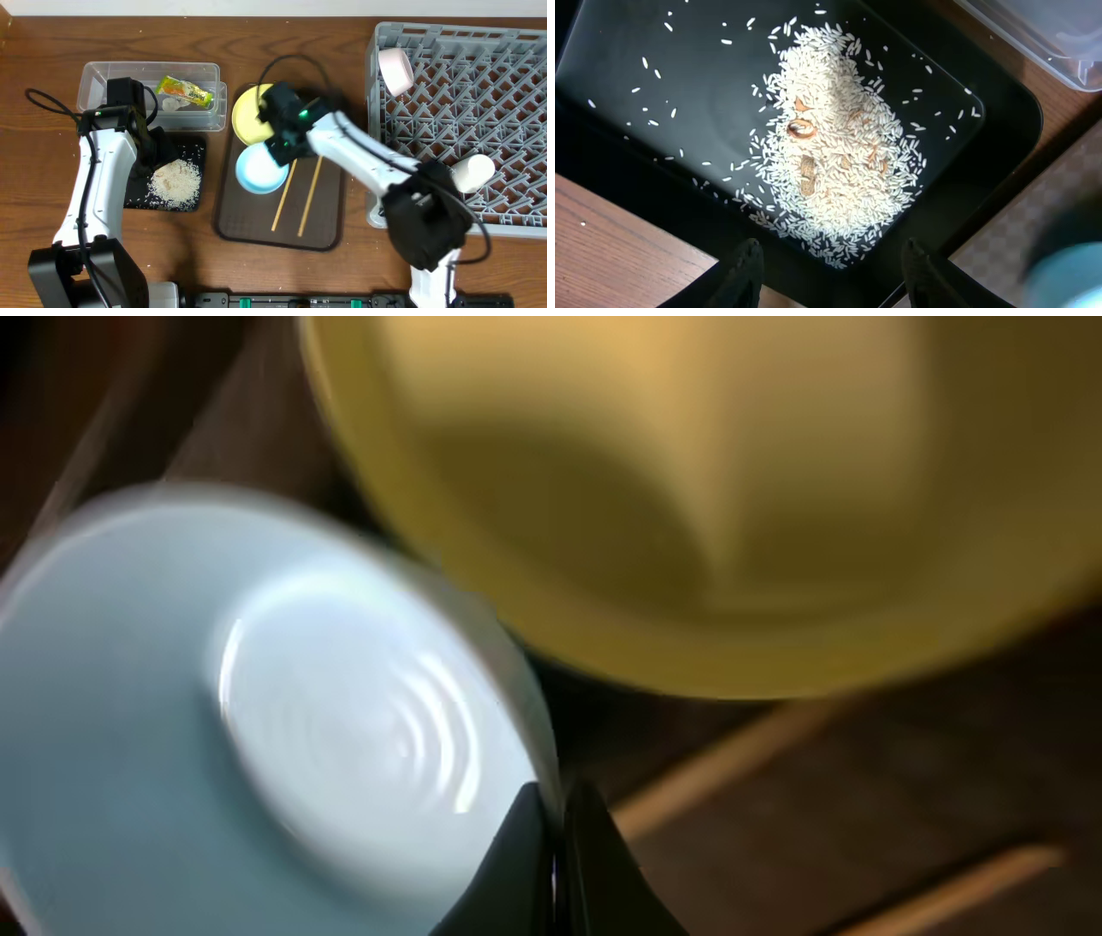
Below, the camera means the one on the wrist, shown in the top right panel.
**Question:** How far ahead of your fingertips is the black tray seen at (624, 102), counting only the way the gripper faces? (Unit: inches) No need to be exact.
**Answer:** About 4 in.

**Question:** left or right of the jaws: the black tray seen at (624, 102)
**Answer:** Left.

